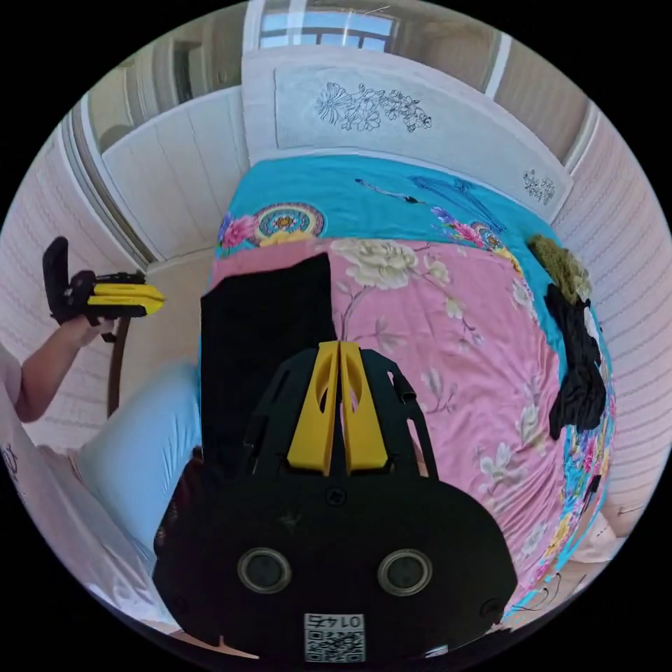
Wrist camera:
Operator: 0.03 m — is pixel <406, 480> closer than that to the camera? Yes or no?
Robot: No
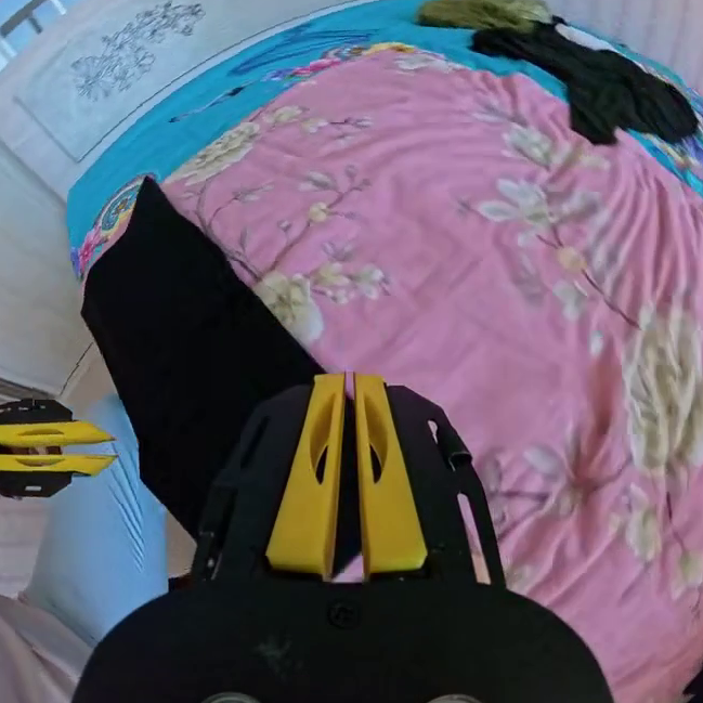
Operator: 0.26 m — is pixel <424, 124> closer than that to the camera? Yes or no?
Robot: No
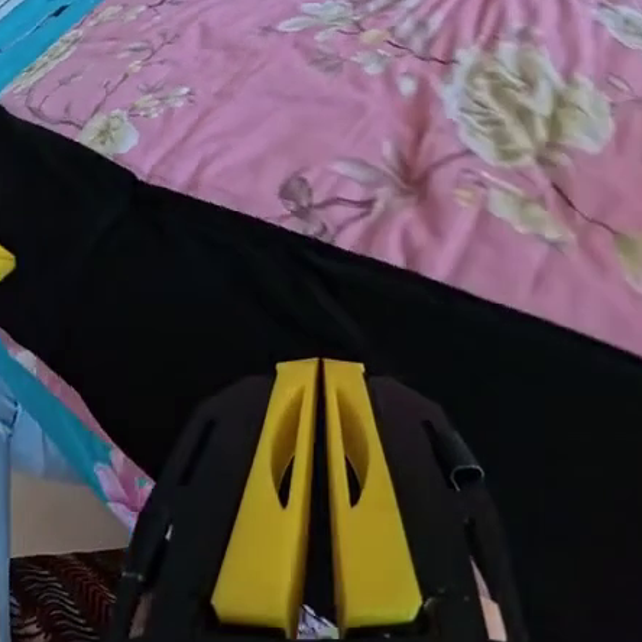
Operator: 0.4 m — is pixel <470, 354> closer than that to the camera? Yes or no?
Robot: Yes
